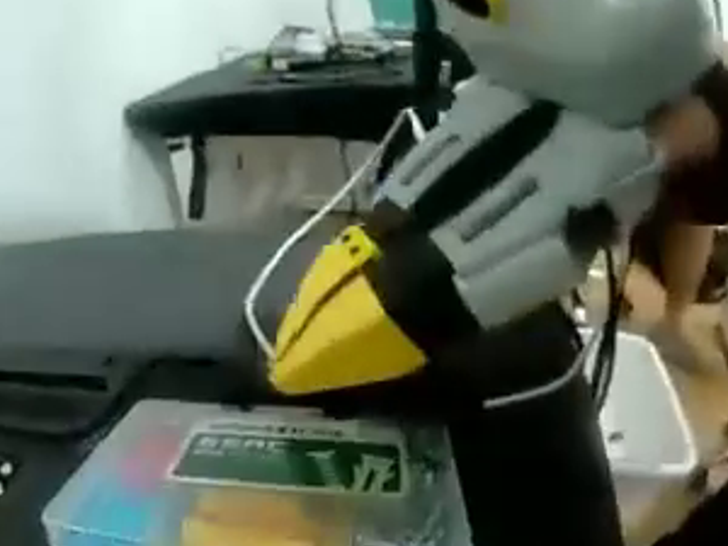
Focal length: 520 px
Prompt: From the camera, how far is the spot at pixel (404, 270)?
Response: Depth: 14.5 centimeters.

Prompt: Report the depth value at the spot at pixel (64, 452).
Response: Depth: 15.6 centimeters.

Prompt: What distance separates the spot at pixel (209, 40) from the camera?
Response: 128.3 centimeters, roughly.

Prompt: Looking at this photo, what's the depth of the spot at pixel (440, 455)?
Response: It's about 16.1 centimeters away.

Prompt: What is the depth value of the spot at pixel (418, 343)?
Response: Estimated at 14.4 centimeters.

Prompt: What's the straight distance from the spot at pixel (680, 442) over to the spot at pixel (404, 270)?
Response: About 107.6 centimeters, straight-line.

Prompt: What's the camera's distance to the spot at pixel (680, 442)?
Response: Looks like 91.2 centimeters.

